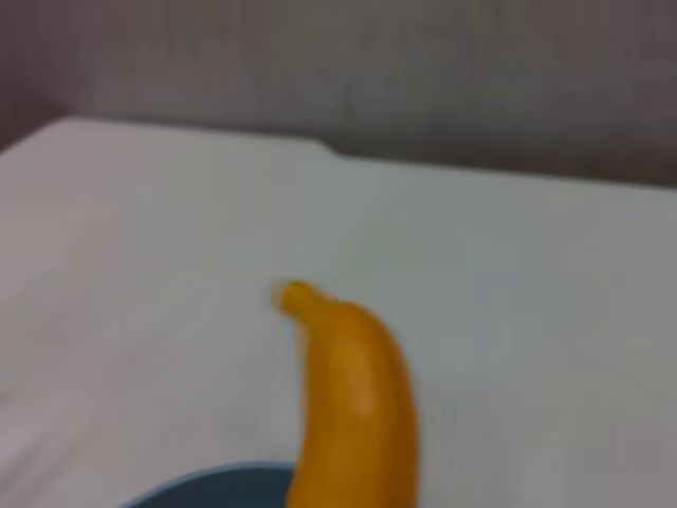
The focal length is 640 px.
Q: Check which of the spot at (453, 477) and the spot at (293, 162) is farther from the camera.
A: the spot at (293, 162)
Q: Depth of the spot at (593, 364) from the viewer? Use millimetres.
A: approx. 350 mm
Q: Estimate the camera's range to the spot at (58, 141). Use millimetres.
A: approx. 787 mm
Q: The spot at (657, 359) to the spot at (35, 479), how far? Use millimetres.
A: approx. 344 mm
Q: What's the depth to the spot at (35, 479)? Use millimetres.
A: approx. 356 mm
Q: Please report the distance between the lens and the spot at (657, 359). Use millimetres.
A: approx. 344 mm
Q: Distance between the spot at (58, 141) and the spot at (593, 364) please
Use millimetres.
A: approx. 681 mm
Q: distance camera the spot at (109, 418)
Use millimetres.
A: approx. 385 mm
